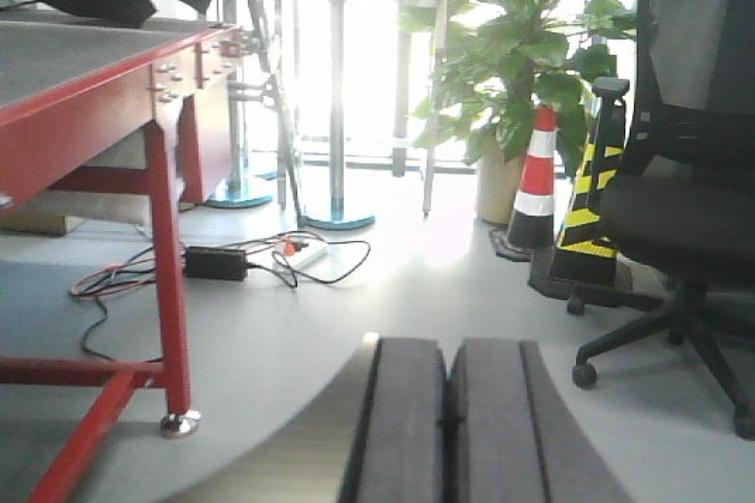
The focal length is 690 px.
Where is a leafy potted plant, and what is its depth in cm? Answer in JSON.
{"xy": [533, 10], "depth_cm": 221.5}
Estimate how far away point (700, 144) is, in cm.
179.1
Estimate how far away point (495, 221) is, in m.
2.59
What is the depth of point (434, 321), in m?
1.92
